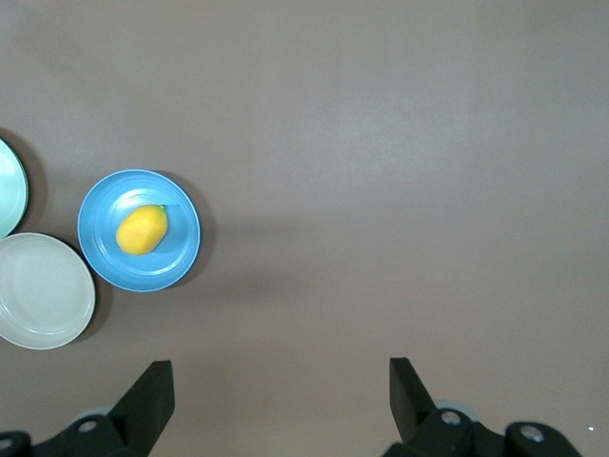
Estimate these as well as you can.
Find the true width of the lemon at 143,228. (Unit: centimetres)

5.8 cm

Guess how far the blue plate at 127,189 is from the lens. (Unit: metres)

About 0.578 m from the camera.

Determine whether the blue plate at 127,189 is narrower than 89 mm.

No.

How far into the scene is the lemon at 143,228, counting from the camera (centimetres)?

That's 53.2 cm.

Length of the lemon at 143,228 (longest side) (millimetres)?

Roughly 84 mm at its longest.

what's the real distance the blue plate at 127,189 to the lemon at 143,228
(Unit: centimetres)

It's about 8.9 cm.

